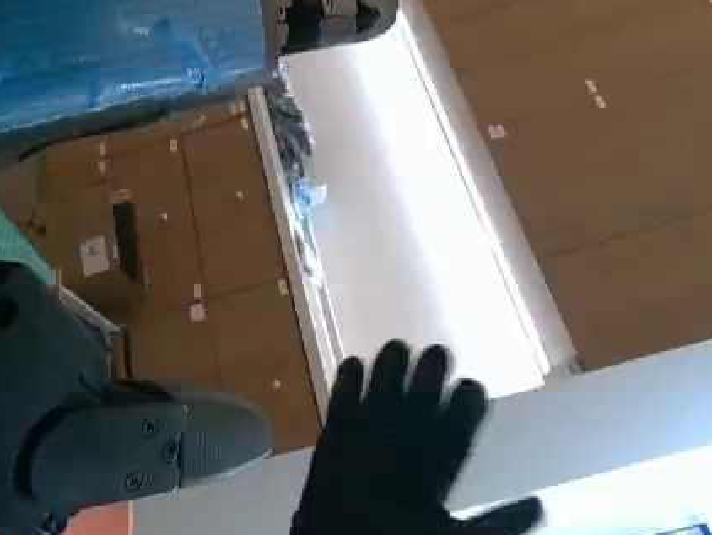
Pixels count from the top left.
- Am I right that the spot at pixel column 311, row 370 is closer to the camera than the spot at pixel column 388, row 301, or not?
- Yes.
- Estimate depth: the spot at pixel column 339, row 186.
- Roughly 2.40 meters.
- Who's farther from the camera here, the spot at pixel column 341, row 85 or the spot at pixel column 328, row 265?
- The spot at pixel column 341, row 85.
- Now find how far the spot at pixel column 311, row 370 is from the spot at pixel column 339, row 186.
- Roughly 0.82 meters.
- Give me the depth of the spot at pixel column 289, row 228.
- Roughly 2.03 meters.
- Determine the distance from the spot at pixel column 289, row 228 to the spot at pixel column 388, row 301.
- Roughly 0.40 meters.
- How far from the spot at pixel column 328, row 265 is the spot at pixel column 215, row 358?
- Roughly 0.57 meters.
